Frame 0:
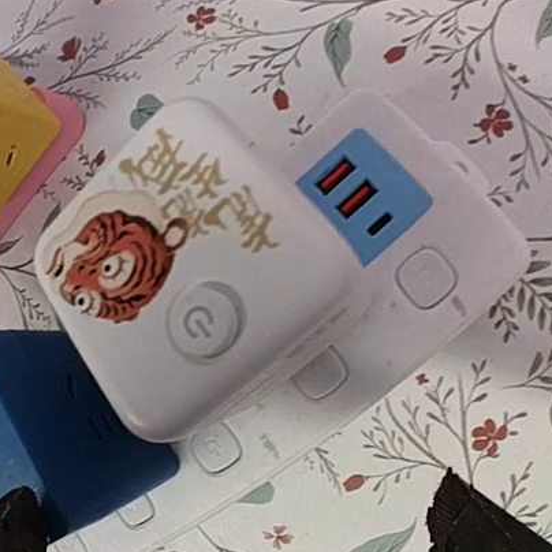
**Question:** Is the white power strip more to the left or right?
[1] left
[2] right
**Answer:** [2]

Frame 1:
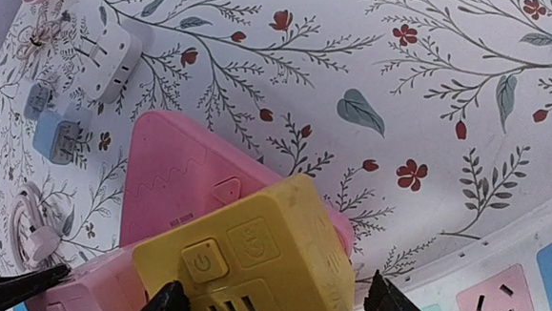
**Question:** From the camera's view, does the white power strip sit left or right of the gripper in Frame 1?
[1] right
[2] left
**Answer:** [1]

